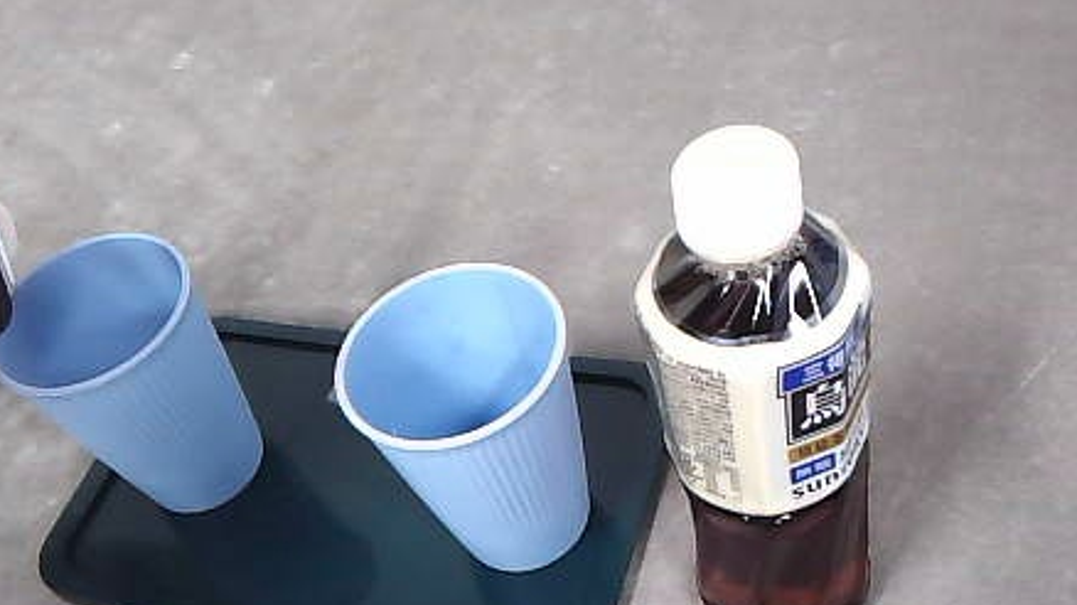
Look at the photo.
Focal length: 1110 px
Please work out how wide the cap is. 29 mm
To pick up the cup located at (x=170, y=443), how wide is it across? 76 mm
Sanity check: how long is the cup located at (x=170, y=443) really? 118 mm
Is the cap nearer to the camera than the tray, or the other way round? The cap
